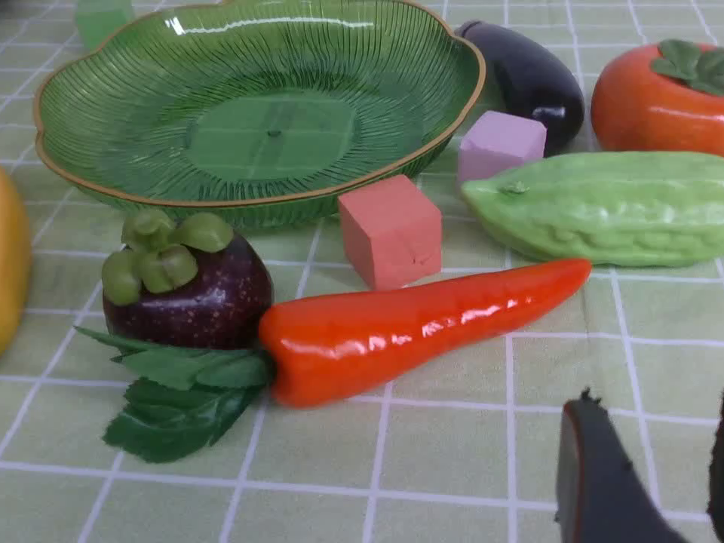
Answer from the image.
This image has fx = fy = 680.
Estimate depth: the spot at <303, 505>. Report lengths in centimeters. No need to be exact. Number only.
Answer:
24
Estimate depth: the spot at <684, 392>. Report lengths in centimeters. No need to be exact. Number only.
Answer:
26
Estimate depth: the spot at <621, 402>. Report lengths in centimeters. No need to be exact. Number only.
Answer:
26
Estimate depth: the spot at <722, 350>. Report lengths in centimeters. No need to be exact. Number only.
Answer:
27
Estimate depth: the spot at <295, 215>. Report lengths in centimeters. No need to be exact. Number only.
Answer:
33
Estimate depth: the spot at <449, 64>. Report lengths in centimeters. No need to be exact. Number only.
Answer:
43
